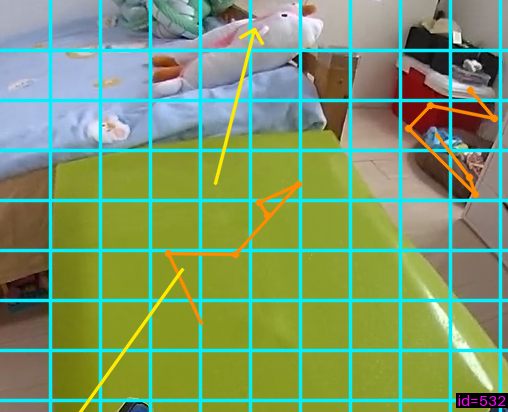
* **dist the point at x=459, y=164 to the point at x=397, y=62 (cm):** 74
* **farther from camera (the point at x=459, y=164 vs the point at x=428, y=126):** point at x=428, y=126
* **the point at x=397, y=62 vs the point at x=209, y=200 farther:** point at x=397, y=62
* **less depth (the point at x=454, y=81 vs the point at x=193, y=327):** point at x=193, y=327
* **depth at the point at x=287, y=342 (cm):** 38
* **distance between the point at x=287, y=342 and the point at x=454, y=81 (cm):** 160
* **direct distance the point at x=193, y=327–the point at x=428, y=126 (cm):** 164
